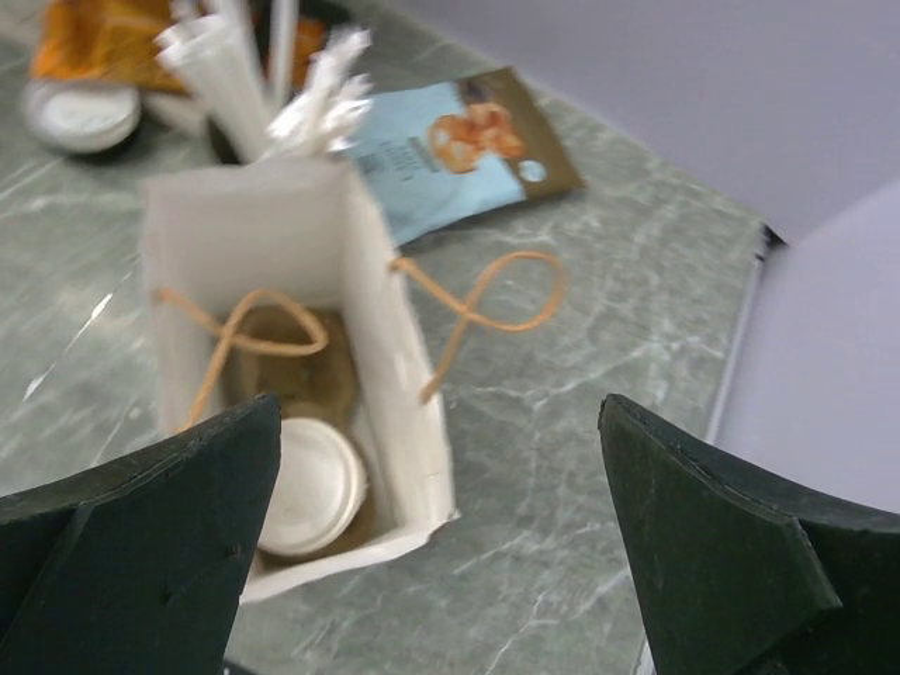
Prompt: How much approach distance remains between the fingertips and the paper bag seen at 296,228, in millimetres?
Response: 209mm

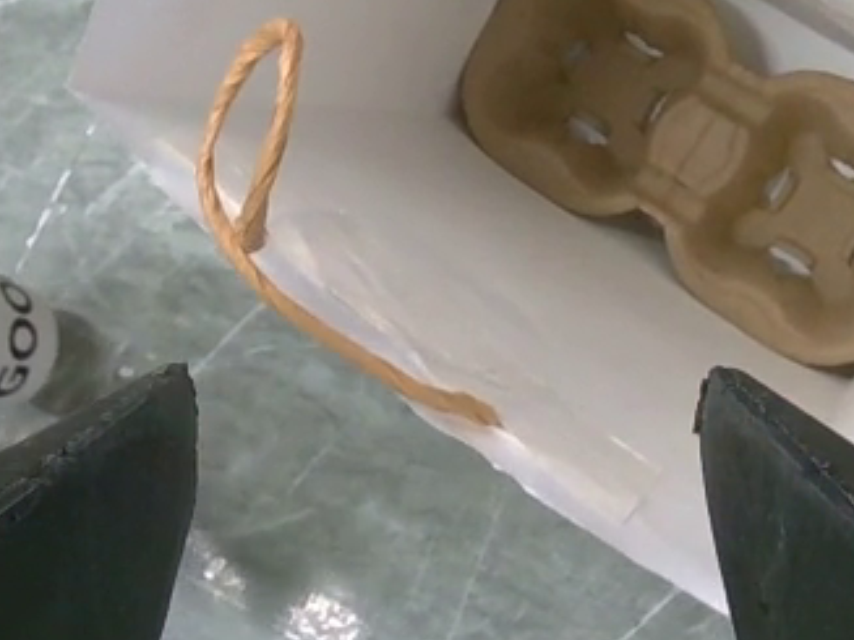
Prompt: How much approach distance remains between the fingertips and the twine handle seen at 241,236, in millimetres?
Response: 54mm

